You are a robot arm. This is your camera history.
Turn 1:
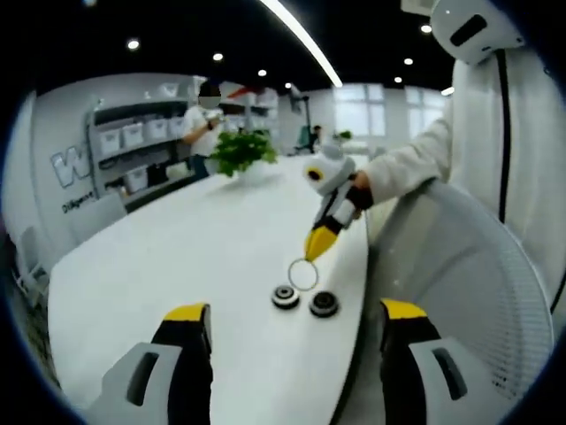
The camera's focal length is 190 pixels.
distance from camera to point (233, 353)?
0.194 metres
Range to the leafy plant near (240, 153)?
0.860 metres
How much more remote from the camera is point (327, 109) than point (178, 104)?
2.700 metres
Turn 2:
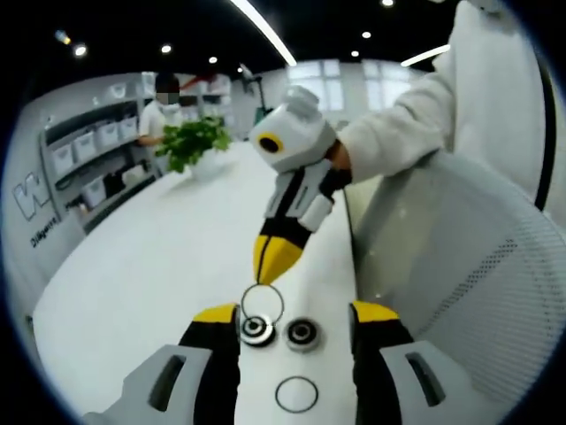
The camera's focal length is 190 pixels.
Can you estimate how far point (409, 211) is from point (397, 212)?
0.023 metres
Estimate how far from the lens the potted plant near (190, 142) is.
0.674 metres
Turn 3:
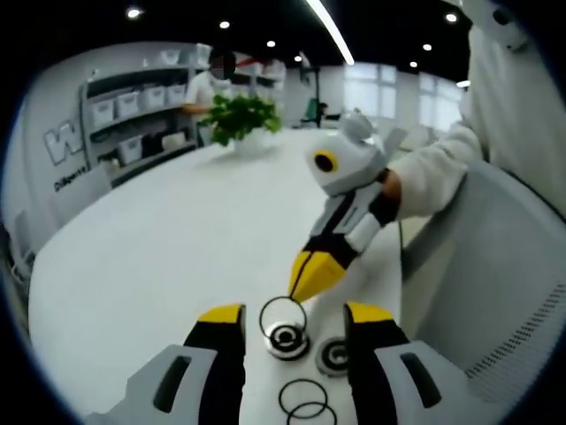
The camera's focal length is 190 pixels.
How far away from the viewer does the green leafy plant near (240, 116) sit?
0.668 metres
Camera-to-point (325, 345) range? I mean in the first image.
0.201 metres
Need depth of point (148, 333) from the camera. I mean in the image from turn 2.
0.187 metres
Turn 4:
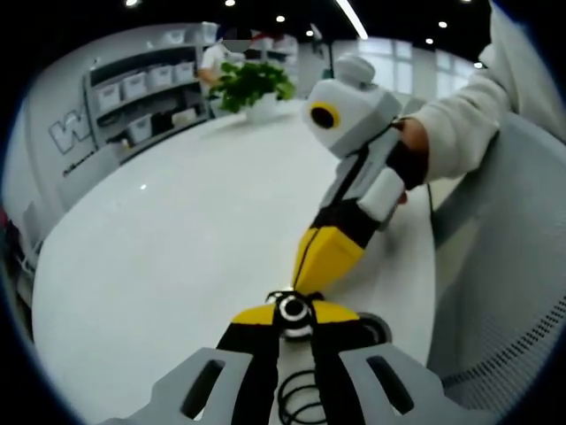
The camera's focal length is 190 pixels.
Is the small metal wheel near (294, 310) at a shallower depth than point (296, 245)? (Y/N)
Y
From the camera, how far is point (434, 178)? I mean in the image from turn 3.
0.190 metres
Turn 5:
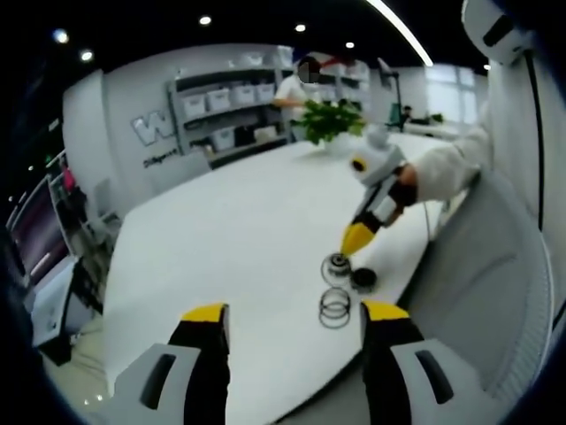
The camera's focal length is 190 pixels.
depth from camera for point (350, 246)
0.232 metres
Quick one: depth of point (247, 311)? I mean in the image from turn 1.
0.265 metres
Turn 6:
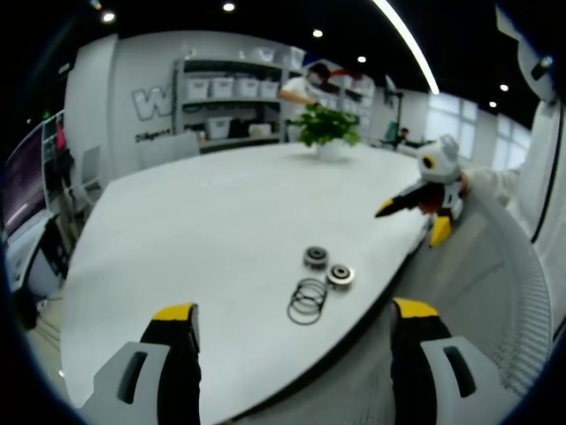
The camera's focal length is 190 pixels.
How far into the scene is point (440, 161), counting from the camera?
0.219 metres
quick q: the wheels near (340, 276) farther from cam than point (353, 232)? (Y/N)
N
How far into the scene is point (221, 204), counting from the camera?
0.471 metres
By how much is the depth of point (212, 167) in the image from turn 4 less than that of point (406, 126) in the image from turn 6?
3.460 metres
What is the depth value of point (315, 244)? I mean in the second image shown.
0.328 metres
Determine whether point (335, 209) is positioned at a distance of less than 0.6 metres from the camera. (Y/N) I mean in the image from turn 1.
Y
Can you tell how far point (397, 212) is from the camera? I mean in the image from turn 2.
0.234 metres
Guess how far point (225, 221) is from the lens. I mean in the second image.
0.440 metres
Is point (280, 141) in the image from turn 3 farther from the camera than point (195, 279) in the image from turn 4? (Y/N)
Y
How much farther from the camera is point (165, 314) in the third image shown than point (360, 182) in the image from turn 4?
0.064 metres
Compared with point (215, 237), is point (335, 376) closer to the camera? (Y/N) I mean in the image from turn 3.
Y
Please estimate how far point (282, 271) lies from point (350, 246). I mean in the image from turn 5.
0.144 metres
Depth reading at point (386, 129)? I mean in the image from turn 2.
0.197 metres
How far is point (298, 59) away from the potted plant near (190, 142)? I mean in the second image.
5.018 metres
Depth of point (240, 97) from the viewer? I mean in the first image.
3.097 metres
